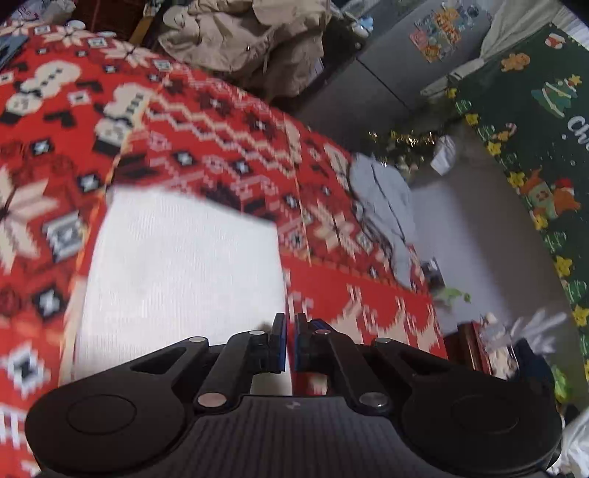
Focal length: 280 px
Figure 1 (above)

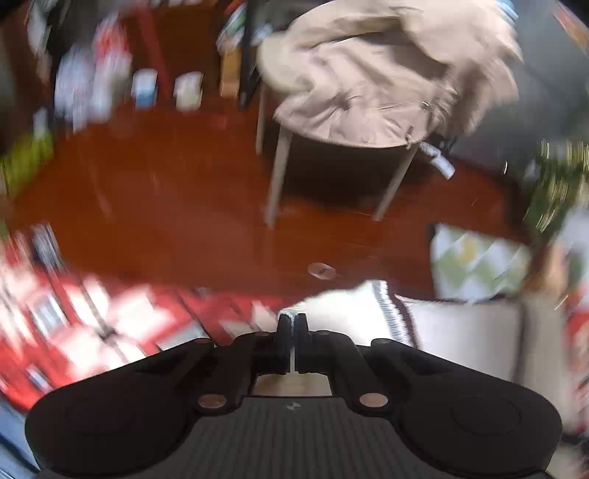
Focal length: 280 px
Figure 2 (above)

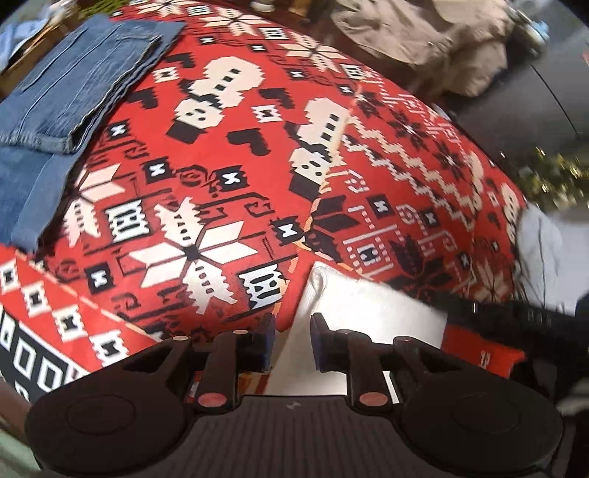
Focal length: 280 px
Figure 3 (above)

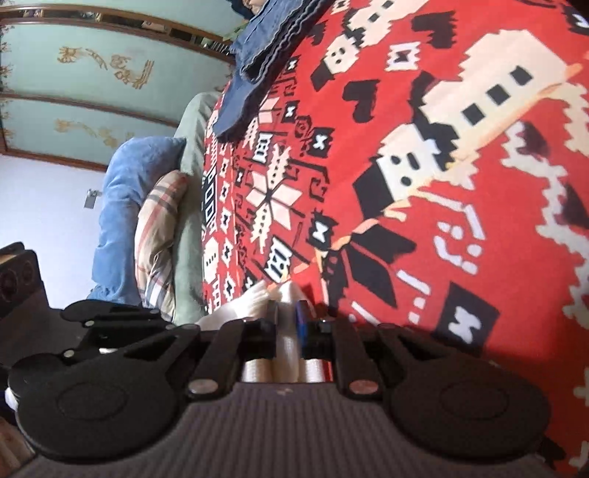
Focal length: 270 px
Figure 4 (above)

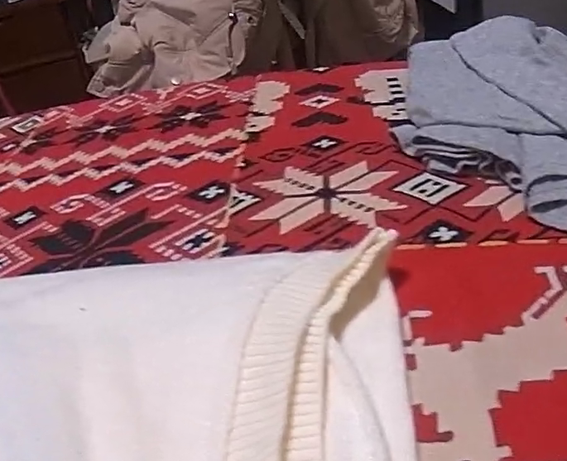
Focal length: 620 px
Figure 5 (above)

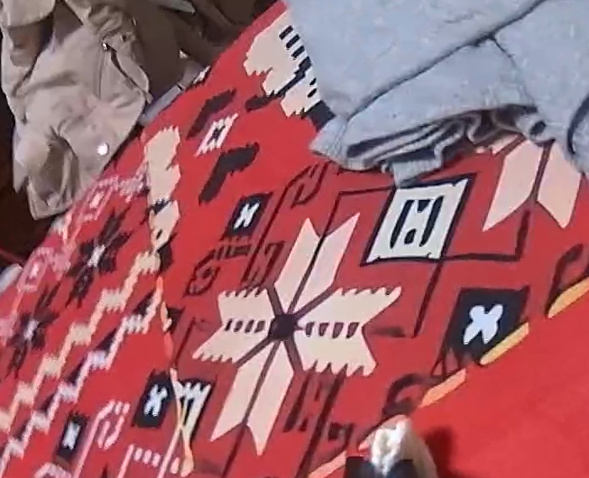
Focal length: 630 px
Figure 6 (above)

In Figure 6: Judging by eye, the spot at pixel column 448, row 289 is 20 centimetres from the camera.
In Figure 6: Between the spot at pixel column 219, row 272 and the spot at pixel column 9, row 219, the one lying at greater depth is the spot at pixel column 9, row 219.
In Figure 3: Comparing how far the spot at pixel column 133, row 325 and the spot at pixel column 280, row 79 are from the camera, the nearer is the spot at pixel column 133, row 325.
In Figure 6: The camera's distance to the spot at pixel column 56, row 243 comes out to 47 centimetres.
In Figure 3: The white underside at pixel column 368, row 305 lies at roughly 19 centimetres from the camera.
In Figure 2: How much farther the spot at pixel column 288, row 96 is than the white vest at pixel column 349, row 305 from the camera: 25 centimetres.
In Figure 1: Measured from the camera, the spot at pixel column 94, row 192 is 18 centimetres away.
